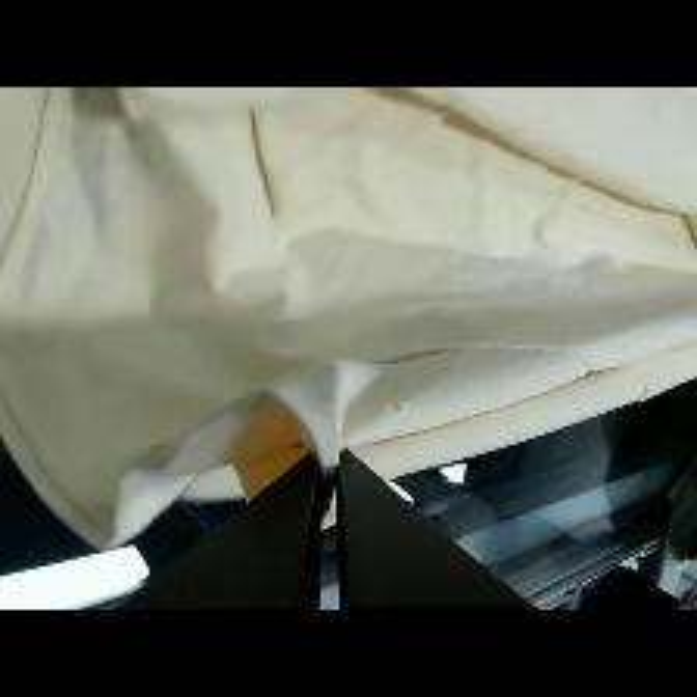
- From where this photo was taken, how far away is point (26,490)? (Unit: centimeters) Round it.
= 31
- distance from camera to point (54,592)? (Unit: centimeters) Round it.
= 33
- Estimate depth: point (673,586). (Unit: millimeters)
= 884
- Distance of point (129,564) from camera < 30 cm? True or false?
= False.
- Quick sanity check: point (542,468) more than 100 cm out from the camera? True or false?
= False.
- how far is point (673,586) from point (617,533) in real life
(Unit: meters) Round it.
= 0.17
